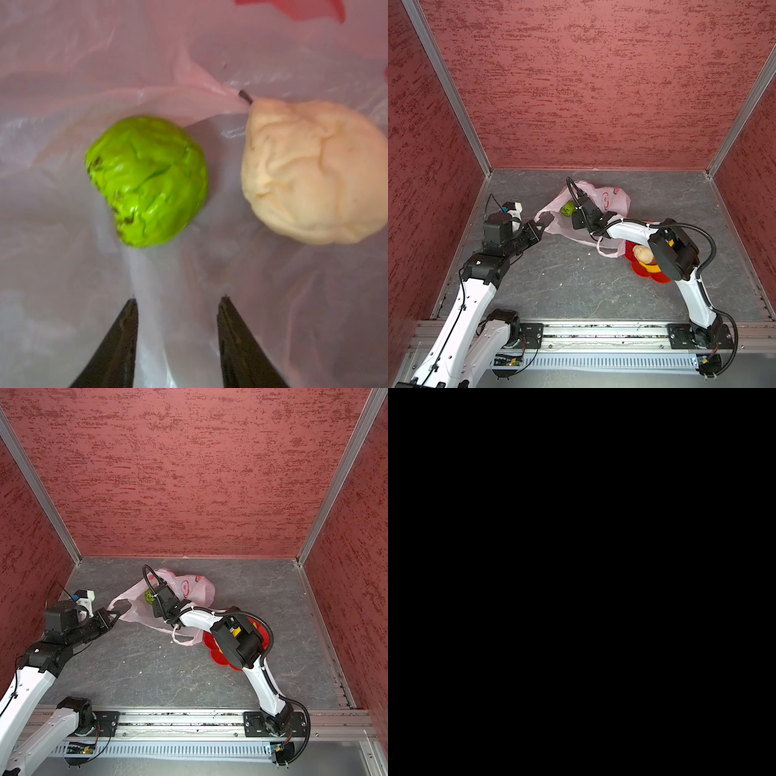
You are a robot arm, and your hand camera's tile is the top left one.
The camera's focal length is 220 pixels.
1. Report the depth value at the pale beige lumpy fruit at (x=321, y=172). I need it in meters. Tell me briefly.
Maybe 0.098 m.
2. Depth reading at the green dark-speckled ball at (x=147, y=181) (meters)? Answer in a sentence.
The camera is 0.110 m from the green dark-speckled ball at (x=147, y=181).
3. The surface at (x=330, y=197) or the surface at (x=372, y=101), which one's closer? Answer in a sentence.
That's the surface at (x=330, y=197).
